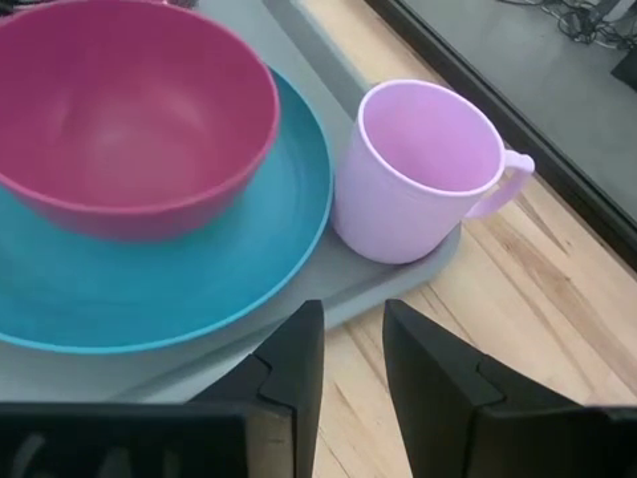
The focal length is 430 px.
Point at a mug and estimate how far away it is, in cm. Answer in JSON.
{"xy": [424, 165], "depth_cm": 29.0}
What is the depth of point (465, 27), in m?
2.275
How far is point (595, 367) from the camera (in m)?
0.295
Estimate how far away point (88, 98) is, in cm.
26.7
